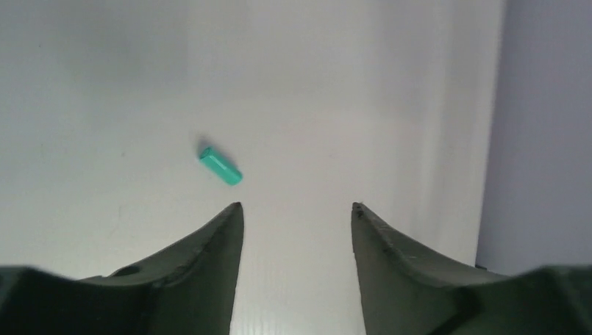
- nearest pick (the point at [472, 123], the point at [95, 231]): The point at [95, 231]
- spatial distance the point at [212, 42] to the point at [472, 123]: 47 centimeters
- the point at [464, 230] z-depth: 55 centimeters
